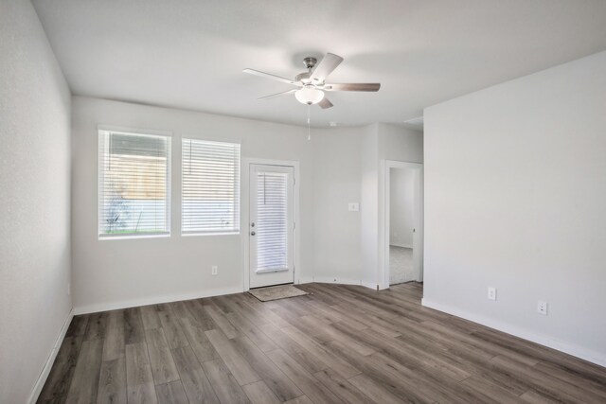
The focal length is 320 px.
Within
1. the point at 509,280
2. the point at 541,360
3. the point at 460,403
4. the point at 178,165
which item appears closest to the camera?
the point at 460,403

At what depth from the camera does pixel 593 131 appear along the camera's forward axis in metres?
2.77

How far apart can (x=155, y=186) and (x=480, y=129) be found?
4071 mm

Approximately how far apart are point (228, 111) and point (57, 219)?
94.2 inches

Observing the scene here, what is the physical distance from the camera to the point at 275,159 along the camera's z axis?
5.07 meters

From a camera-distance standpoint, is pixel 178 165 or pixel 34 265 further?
pixel 178 165

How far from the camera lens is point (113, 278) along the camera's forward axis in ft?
13.1

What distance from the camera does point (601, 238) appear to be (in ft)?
8.90

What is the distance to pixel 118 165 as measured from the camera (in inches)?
160

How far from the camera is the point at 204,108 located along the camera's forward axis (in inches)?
170

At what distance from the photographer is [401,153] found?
17.2 feet

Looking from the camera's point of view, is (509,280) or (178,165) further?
(178,165)

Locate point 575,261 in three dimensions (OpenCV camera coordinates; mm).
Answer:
(2444, 536, 2867)

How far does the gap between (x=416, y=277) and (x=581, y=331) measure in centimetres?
284

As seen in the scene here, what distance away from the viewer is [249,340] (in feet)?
10.4

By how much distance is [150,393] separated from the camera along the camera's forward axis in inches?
90.0

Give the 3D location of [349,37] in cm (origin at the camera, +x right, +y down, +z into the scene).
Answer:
(36, -126, 245)

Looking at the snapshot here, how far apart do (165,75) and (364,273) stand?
3962mm

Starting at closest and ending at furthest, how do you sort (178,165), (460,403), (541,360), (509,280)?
(460,403) → (541,360) → (509,280) → (178,165)

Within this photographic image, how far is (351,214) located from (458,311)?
2.14 m

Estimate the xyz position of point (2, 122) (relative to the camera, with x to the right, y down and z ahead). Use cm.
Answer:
(-153, -41, 163)

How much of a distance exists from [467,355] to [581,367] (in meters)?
0.87
